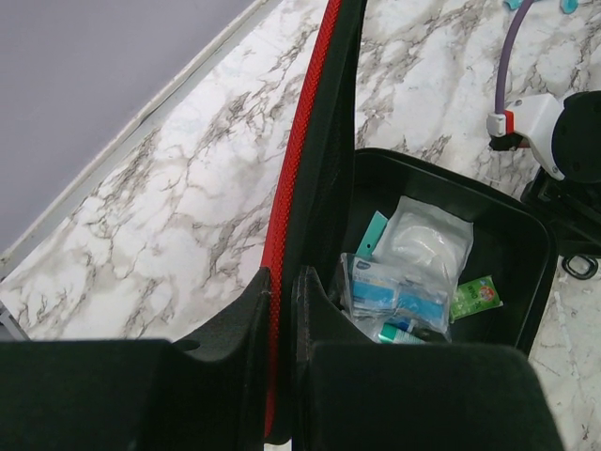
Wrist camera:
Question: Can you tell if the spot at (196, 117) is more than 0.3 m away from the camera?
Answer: yep

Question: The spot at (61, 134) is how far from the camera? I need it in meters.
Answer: 0.476 m

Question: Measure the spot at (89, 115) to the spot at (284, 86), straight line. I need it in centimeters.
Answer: 26.4 cm

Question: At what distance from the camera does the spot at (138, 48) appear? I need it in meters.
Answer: 0.475 m

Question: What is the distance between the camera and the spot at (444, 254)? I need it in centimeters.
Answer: 38.2 cm

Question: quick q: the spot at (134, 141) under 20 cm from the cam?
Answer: nope

